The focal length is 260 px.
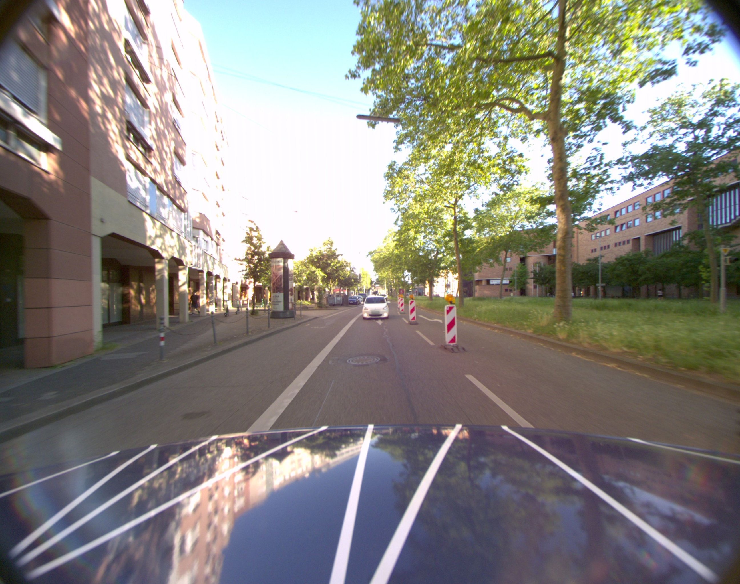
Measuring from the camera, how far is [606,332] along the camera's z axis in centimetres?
753

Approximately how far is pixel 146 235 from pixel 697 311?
25.1 m

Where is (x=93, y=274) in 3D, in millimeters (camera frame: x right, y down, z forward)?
(-7417, -557, 6944)

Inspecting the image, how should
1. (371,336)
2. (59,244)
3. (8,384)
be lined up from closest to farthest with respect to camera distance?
1. (8,384)
2. (59,244)
3. (371,336)

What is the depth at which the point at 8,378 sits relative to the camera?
17.0 ft

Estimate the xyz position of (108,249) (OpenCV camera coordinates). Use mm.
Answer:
(-9777, -1691, 9673)

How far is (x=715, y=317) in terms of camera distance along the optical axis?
11848mm

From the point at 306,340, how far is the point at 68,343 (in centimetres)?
600

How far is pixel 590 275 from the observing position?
112ft

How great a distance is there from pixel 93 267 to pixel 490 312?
1634 cm

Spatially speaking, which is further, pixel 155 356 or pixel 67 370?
pixel 155 356

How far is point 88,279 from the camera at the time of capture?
6651 mm

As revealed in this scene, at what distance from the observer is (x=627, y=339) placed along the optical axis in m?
6.34

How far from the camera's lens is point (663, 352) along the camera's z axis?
484 centimetres

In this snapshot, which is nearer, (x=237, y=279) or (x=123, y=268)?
(x=123, y=268)

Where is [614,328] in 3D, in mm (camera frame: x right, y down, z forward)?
(7012, 970, 7488)

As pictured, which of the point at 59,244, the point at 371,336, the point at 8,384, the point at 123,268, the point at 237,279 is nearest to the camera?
the point at 8,384

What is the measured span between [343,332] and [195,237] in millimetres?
13888

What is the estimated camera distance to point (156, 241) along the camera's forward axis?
10787 mm

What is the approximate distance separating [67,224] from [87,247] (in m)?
0.85

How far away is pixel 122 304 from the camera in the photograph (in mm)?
13348

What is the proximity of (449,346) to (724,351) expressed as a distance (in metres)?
5.39

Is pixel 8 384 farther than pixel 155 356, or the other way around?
pixel 155 356
